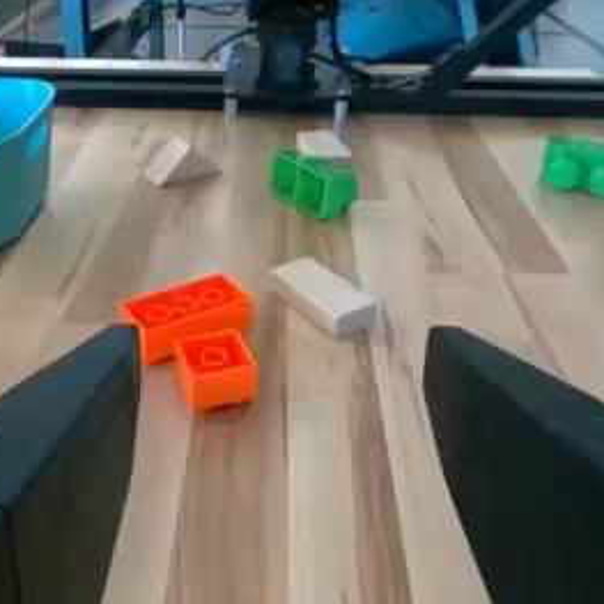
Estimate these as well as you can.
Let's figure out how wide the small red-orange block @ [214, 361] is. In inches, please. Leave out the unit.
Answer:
1.5
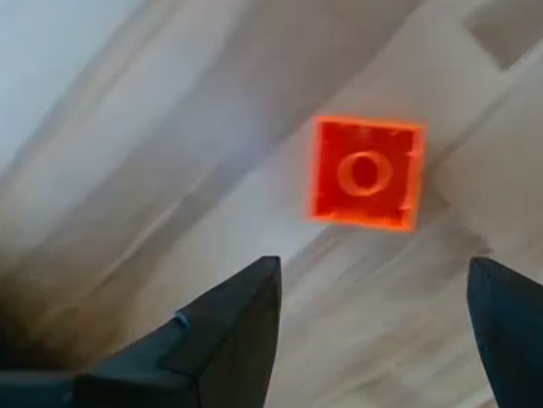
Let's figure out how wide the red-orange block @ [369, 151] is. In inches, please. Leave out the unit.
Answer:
1.3
